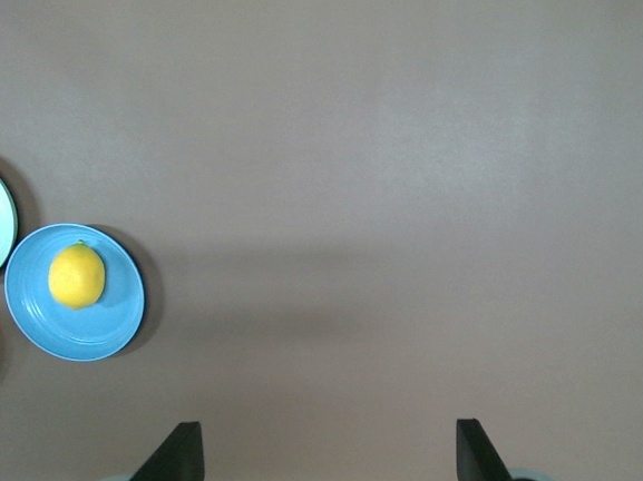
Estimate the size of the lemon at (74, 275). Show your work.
True size ~ 7.5 cm
Edges: (56, 256), (98, 299)
Size in pixels = sqrt((98 - 56)**2 + (299 - 256)**2) = 60 px
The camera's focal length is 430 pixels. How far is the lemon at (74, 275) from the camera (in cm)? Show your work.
Depth = focal length * true size / size in pixels = 430 * 7.5 / 60 = 53.8 cm
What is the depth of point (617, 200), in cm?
56.9
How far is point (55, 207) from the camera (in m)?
0.604
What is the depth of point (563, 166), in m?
0.565
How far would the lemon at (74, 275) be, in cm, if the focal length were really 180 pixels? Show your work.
Depth = focal length * true size / size in pixels = 180 * 7.5 / 60 = 22.5 cm
